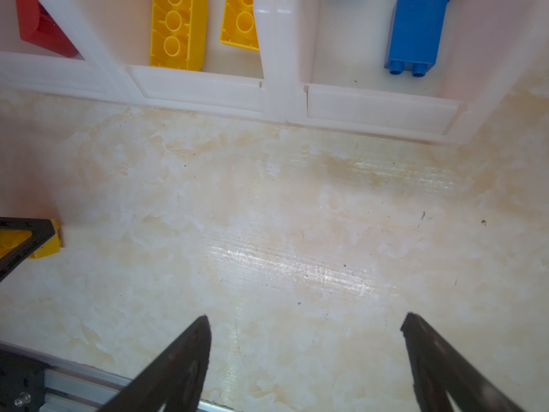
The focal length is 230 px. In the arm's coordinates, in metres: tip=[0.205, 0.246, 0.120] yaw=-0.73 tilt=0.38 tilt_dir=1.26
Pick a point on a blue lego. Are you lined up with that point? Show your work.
Blue lego: pixel (417, 19)
Going straight down, the gripper lands at: (323, 243)
Error right in the picture ~ 0.063 m
Error up in the picture ~ 0.153 m
Picture right, in the arm's axes = (cos(yaw), sin(yaw)) = (cos(-0.73), sin(-0.73)) = (0.745, -0.667)
Picture up, in the arm's axes = (-sin(yaw), cos(yaw)) = (0.667, 0.745)
Move = error right * picture right + error up * picture up = 0.063 * (0.745, -0.667) + 0.153 * (0.667, 0.745) = (0.149, 0.072) m
Target = tip + move = (0.205, 0.246) + (0.149, 0.072) = (0.354, 0.318) m
Distance to move = sqrt(0.149**2 + 0.072**2) = 0.165 m
Lined up (within 0.02 m)? 0.165 >= 0.02, so no
